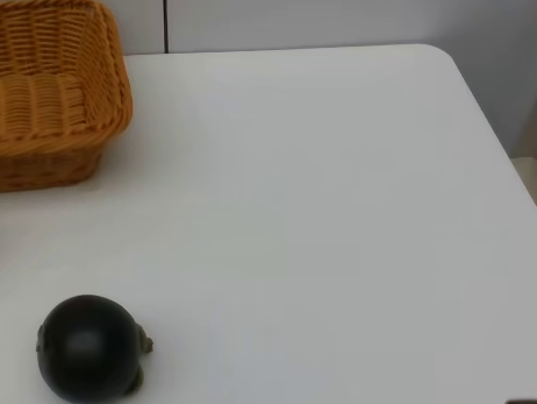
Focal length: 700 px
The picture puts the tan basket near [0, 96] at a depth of 23.8 inches.
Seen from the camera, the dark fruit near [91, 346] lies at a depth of 15.2 inches.
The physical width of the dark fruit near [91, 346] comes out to 2.8 inches.
